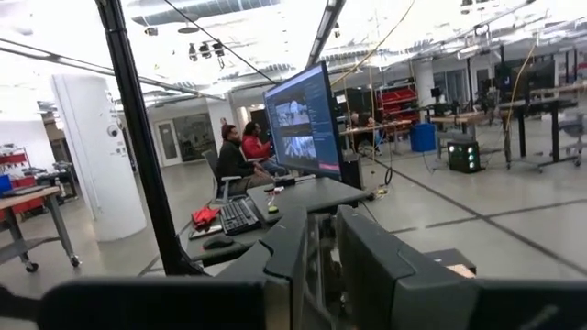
i need the depth for the spot at pixel (142, 247)
[m]
Answer:
3.84 metres.
the depth at the spot at pixel (294, 270)? [m]
Answer:
0.07 metres.
how much further back is the spot at pixel (155, 93) compared to the spot at pixel (138, 200)
[m]
Answer:
1.07 metres.
What's the z-distance of the spot at pixel (138, 212) from the camera? [m]
Answer:
4.40 metres.
What is the true 3D distance from the spot at pixel (142, 247) to the spot at pixel (567, 23)? [m]
Answer:
7.58 metres.
depth from camera for the spot at pixel (515, 159)
[m]
Answer:
4.64 metres.
